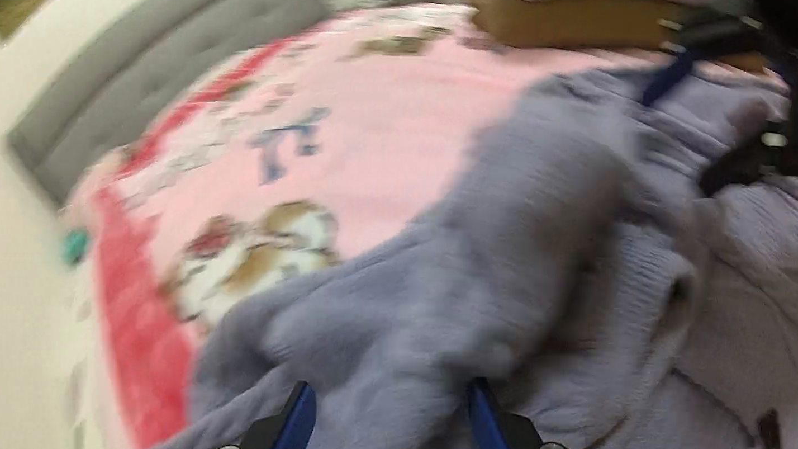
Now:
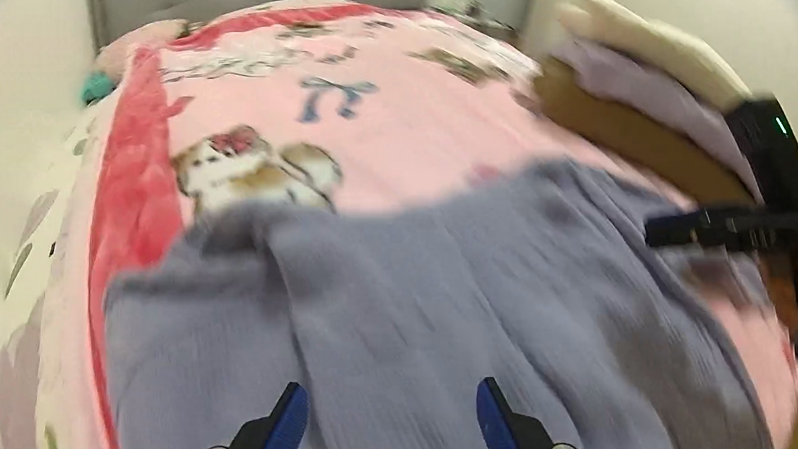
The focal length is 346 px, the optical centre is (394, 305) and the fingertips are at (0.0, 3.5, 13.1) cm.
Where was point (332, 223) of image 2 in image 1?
[329, 284]
